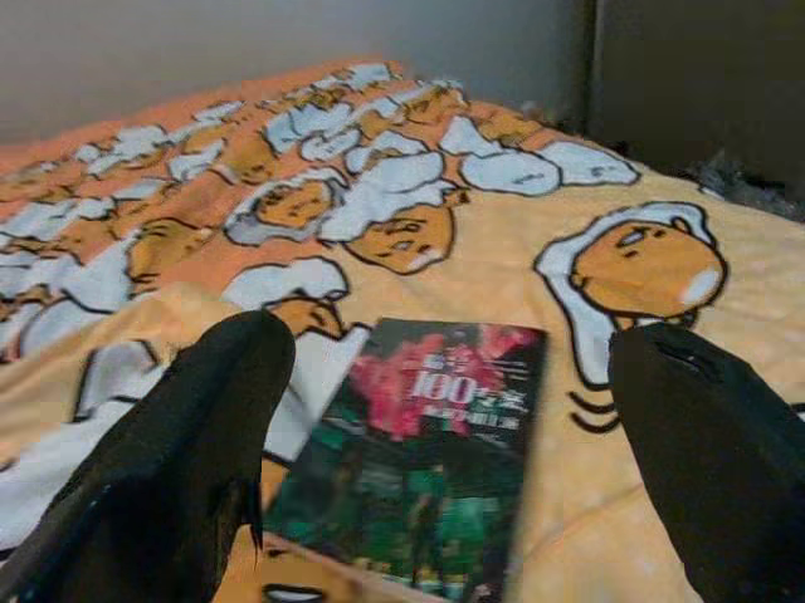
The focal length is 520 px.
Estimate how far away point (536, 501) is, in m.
0.285
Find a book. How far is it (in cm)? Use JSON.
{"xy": [428, 452], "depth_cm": 31.2}
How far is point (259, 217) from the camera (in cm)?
63.4
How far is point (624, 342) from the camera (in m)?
0.095
